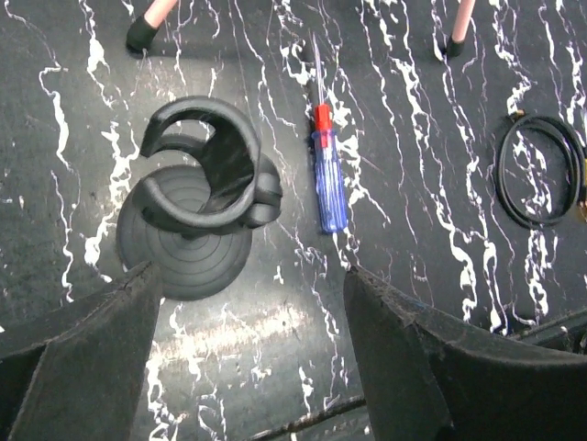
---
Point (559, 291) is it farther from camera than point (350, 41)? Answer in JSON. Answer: {"answer": true}
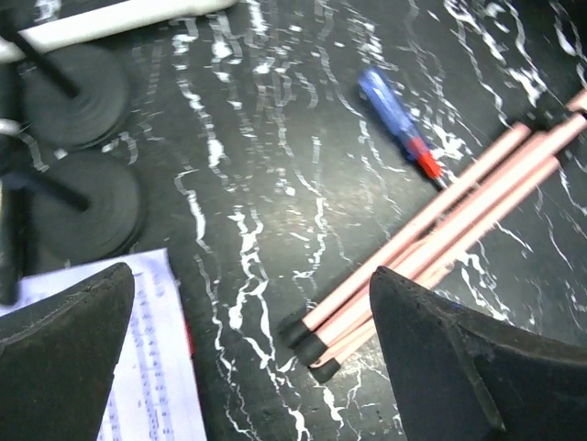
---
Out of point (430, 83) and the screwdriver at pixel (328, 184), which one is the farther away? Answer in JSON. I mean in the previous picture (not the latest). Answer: {"answer": "point (430, 83)"}
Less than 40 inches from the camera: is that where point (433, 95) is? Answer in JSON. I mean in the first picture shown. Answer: {"answer": true}
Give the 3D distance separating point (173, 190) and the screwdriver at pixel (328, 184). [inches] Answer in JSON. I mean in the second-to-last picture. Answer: {"answer_in": 5.6}
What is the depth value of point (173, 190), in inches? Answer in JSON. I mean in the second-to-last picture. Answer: {"answer_in": 13.0}
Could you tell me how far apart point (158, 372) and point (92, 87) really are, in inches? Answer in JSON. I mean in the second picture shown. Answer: {"answer_in": 11.0}
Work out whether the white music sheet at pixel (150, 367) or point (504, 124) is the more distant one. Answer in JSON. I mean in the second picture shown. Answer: {"answer": "point (504, 124)"}
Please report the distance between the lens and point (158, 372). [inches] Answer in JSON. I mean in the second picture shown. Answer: {"answer_in": 13.6}
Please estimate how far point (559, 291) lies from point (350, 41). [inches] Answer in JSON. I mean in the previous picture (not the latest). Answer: {"answer_in": 15.5}
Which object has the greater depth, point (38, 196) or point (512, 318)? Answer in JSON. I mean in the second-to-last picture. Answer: {"answer": "point (512, 318)"}
